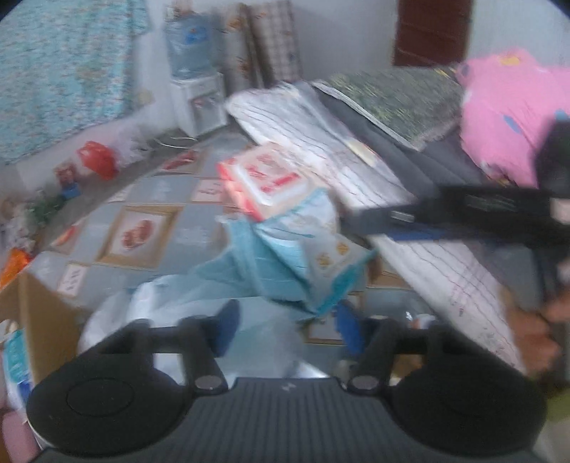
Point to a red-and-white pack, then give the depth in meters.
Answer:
[270,181], 0.355 meters

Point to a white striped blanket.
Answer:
(341, 150)

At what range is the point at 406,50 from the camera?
1.949 m

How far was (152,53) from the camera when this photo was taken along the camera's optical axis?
1.103 meters

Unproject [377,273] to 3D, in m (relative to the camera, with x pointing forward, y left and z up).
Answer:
(0.317, -0.108, -0.037)

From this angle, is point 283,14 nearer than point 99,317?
No

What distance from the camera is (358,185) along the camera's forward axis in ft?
1.094

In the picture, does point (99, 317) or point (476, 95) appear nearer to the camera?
point (99, 317)

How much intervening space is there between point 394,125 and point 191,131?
1.342 m

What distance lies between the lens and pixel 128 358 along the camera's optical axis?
0.064 meters

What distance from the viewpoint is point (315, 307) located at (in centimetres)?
27.1

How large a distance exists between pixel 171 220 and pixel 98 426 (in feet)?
1.295

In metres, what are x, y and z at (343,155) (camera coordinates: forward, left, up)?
(0.360, -0.077, 0.126)

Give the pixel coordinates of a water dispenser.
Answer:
(194, 71)

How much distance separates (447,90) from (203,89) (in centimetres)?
125.2

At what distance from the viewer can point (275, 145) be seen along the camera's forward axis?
400mm

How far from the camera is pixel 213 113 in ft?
4.667

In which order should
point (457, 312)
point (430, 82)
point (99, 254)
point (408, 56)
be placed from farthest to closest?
point (408, 56), point (430, 82), point (99, 254), point (457, 312)

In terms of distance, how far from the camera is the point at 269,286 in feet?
0.844

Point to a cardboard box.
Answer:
(39, 313)

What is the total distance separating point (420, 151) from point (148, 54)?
154.6cm
